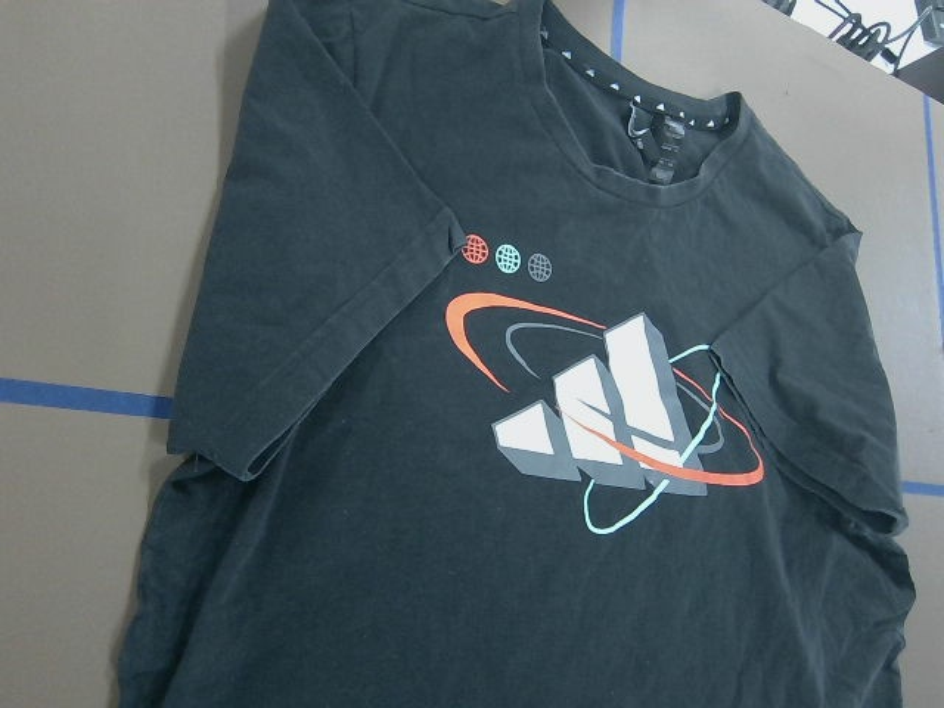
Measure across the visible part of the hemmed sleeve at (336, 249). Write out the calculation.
Physical span: about 12.1 cm
Opposite edges: (215, 221), (439, 274)
Apparent span = sqrt((439 - 215)^2 + (274 - 221)^2) = 230 px
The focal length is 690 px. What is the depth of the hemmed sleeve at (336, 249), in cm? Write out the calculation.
Depth = focal length * physical span / apparent span = 690 * 12.1 / 230 = 36.3 cm
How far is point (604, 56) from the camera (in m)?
0.478
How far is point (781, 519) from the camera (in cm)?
48.4
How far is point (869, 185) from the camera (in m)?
0.623
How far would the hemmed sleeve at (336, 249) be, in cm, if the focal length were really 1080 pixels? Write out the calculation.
Depth = focal length * physical span / apparent span = 1080 * 12.1 / 230 = 56.8 cm
